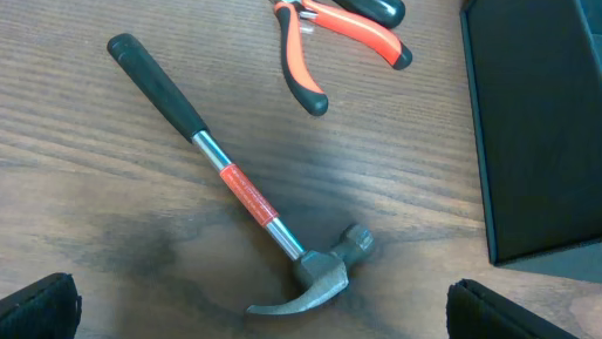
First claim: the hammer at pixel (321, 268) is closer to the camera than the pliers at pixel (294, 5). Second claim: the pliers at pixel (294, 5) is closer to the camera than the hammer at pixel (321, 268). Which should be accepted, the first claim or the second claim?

The first claim

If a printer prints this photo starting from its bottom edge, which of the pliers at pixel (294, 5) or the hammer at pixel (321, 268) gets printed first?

The hammer

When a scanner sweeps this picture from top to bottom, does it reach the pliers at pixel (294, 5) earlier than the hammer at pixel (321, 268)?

Yes

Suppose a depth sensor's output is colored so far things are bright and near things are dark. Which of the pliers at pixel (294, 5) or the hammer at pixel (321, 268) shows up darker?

The hammer

